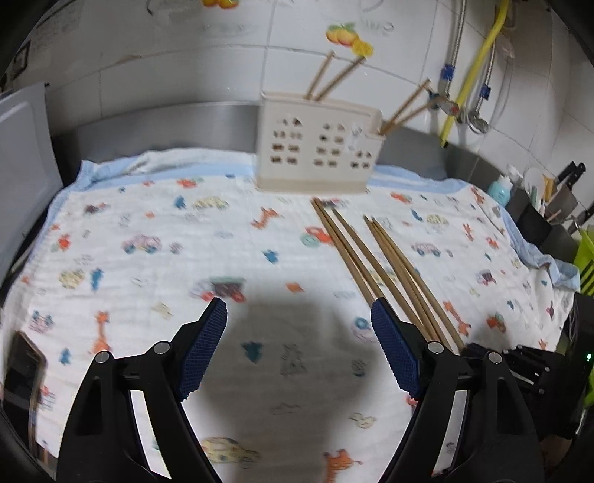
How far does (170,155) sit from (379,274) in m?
0.373

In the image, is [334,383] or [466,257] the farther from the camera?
[466,257]

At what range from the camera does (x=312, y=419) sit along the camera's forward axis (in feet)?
0.429

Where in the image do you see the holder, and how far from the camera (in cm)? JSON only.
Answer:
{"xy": [317, 145], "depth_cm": 29.5}

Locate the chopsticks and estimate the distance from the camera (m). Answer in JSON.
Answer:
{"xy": [382, 272], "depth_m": 0.244}

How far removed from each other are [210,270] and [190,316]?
0.055 meters

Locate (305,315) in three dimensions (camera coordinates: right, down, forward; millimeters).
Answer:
(5, 67, 199)

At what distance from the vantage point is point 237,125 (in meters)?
0.351

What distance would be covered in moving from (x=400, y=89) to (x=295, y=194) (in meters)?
0.335

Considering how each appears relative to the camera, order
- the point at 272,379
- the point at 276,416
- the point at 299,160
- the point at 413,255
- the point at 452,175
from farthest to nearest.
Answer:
the point at 452,175, the point at 299,160, the point at 413,255, the point at 272,379, the point at 276,416

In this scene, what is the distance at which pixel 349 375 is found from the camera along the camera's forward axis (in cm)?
16.1

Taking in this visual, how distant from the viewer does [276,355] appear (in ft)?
0.546

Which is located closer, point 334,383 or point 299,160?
point 334,383

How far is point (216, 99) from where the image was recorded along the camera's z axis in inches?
13.05

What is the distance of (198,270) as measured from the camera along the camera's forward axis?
213 millimetres

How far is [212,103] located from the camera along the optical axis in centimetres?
31.6

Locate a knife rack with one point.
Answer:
(557, 200)

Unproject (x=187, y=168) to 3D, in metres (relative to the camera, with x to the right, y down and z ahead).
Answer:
(-0.193, -0.125, 0.346)

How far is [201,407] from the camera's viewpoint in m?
0.123

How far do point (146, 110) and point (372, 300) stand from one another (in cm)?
45.2
